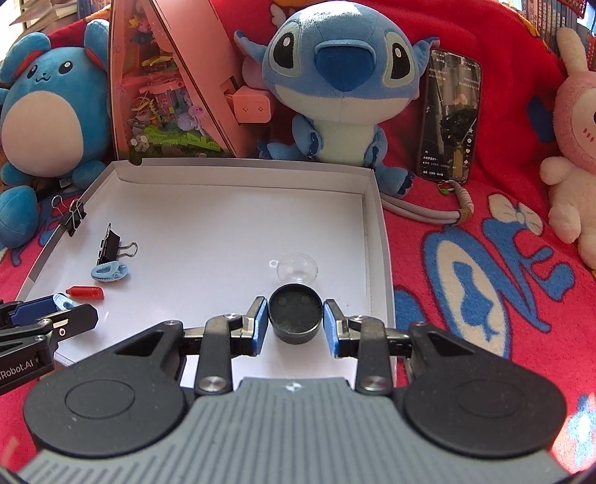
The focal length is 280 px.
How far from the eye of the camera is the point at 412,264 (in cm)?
21.9

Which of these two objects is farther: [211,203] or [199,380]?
[211,203]

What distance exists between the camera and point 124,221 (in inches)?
9.72

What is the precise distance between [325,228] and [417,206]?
9.4cm

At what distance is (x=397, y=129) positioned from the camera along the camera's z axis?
0.294 meters

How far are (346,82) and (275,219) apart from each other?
0.134m

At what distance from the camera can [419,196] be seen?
277 mm

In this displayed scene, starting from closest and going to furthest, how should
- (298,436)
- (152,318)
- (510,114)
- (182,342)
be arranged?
(298,436), (182,342), (152,318), (510,114)

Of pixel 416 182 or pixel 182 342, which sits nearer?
pixel 182 342

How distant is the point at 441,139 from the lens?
28.3 centimetres

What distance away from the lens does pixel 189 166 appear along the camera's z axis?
0.268 metres

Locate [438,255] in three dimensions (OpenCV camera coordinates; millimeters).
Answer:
(128, 16, 224)

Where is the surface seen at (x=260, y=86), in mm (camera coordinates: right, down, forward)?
(-35, -154, 253)

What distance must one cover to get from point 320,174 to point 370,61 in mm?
118

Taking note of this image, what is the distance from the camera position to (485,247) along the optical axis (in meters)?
0.230

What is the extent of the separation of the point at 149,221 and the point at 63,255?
0.104m

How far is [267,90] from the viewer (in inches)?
9.95

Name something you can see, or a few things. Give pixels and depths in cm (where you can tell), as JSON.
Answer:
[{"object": "white box", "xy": [376, 208], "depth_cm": 22.1}, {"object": "black cap", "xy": [295, 317], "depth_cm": 14.8}, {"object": "clear dome", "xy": [295, 269]}]
